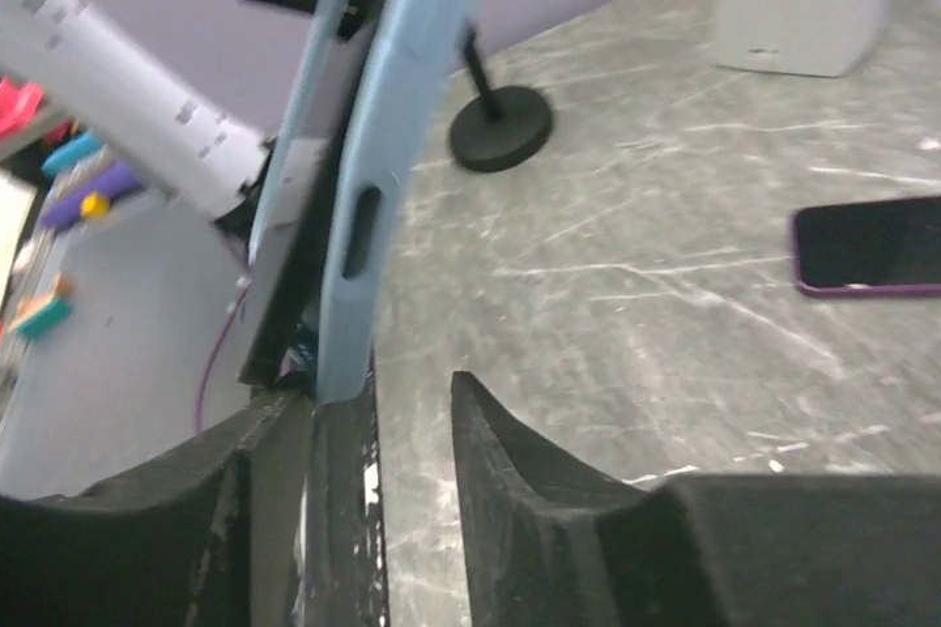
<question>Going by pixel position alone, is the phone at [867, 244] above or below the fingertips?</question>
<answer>above</answer>
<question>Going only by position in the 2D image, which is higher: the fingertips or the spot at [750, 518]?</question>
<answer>the fingertips</answer>
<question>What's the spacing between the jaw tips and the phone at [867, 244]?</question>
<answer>38.0 centimetres</answer>
